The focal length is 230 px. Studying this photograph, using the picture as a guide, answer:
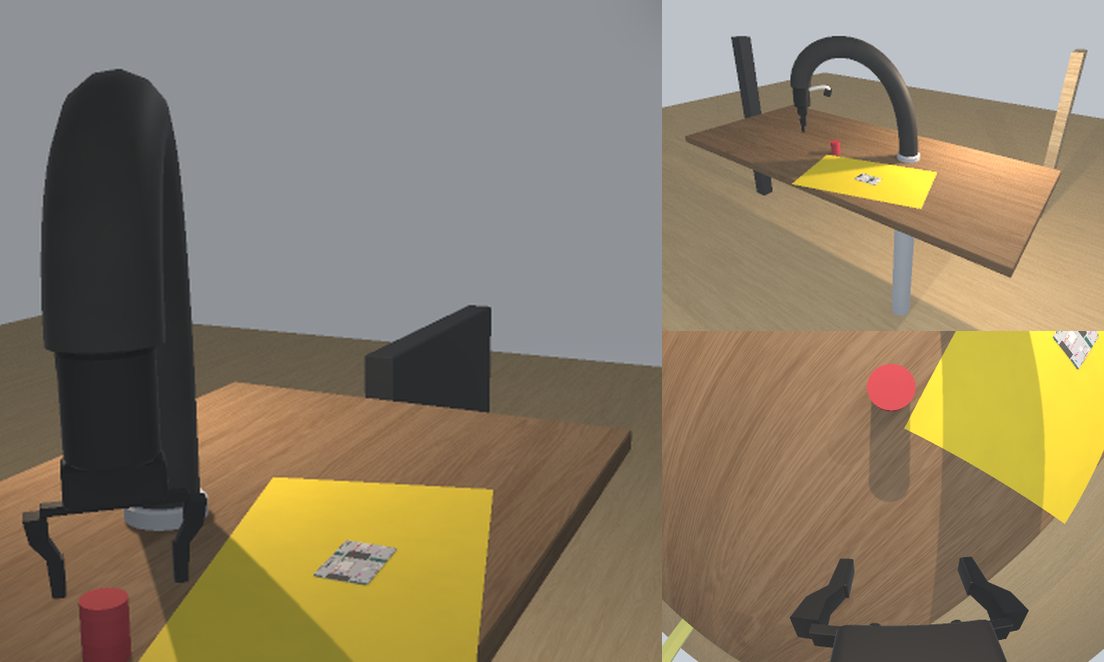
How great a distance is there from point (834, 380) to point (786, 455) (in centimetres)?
9.5

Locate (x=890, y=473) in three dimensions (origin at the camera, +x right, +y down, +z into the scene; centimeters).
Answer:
(0.8, -2.4, 24.2)

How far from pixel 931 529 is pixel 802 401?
201mm

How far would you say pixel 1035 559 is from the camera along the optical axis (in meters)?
1.255

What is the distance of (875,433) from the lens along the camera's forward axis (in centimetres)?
22.8

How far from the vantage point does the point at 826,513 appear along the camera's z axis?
0.259m

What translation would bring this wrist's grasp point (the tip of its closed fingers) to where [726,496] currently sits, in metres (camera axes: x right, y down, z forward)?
(-0.220, -0.046, 0.109)

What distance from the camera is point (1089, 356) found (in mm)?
176

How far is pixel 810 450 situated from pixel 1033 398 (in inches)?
9.94

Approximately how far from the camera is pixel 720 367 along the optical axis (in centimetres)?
20.2

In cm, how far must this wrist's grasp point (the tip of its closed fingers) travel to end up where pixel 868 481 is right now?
12.0

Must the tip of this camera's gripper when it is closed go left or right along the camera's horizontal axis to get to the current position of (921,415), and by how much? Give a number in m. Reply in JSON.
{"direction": "right", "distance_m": 0.022}

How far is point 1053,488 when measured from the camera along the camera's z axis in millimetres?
240

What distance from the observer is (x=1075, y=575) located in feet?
4.324

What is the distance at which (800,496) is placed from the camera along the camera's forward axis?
0.831 ft

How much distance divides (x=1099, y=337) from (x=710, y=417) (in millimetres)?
527

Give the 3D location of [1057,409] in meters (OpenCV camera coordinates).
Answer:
(0.204, -0.104, 0.207)

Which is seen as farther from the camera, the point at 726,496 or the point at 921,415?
the point at 726,496

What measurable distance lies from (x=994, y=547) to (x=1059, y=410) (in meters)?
0.191

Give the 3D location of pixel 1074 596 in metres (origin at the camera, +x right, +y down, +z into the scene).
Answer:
(1.652, 0.875, 1.399)

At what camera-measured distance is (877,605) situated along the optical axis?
0.306 meters

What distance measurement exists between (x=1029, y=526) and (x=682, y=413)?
19.13 inches
